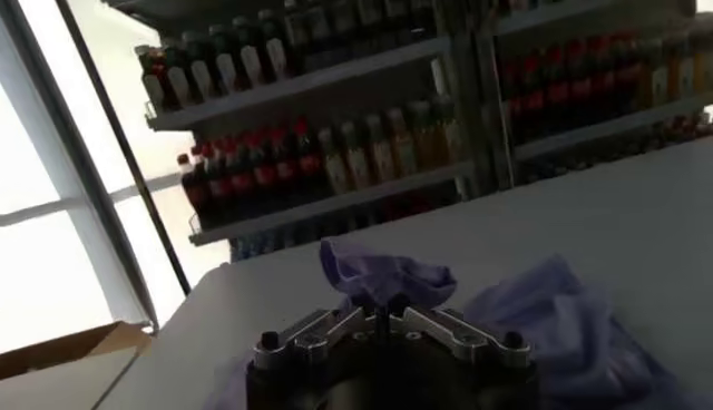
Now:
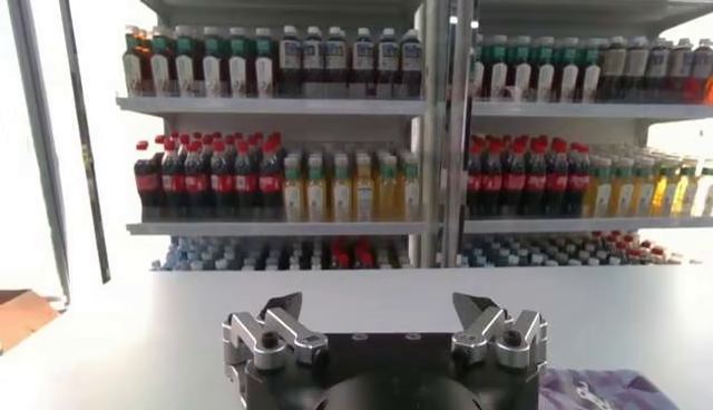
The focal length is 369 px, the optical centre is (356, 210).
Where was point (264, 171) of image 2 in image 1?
[302, 151]
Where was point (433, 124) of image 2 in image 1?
[454, 58]
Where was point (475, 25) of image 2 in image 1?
out of view
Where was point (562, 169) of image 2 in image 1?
[606, 66]
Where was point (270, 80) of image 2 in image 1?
[284, 60]
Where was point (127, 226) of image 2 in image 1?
[190, 238]
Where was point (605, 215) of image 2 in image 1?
[665, 102]
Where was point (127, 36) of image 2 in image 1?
[141, 58]
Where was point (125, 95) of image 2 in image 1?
[154, 115]
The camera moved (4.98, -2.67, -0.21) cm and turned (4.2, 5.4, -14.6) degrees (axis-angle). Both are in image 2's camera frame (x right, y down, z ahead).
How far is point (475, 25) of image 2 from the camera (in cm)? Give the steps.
Match in image 1: out of view, so can't triangulate
Estimated depth ≈ 96.5 cm
